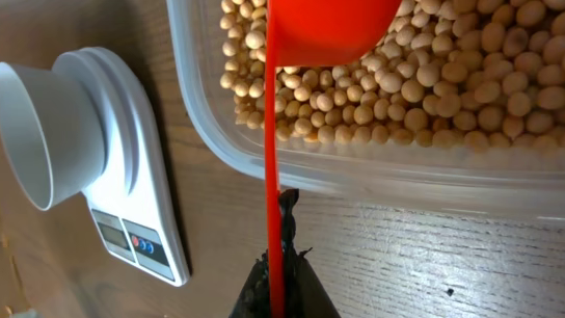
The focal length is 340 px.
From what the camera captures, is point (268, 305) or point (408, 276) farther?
point (408, 276)

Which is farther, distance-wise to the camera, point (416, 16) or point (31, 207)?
point (31, 207)

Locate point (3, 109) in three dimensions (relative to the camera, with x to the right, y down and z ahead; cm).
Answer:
(-24.8, -4.4, 29.0)

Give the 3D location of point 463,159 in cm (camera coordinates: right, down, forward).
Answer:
(5.0, 0.0, 9.4)

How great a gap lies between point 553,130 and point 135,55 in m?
0.288

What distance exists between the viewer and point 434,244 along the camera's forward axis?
16.4cm

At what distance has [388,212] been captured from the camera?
0.175 m

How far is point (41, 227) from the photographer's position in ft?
2.025

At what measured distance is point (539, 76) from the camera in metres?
0.087

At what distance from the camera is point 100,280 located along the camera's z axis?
478 millimetres

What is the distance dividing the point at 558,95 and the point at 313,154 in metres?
0.067

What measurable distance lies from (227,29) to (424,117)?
0.082 meters

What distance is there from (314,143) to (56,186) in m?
0.212

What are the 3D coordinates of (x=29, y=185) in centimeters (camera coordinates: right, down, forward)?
(-23.1, 2.4, 29.7)

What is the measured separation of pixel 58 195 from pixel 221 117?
189 millimetres

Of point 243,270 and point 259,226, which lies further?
point 243,270

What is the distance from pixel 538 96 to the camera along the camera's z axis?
0.087 meters

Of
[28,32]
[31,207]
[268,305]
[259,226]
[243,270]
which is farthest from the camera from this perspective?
[31,207]

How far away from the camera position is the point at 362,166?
0.340 feet

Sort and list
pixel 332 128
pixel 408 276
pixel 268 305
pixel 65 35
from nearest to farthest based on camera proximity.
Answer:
pixel 268 305 < pixel 332 128 < pixel 408 276 < pixel 65 35

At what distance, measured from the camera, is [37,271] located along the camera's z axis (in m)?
0.730

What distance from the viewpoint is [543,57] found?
0.289 feet

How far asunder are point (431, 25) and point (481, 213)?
6.4 centimetres
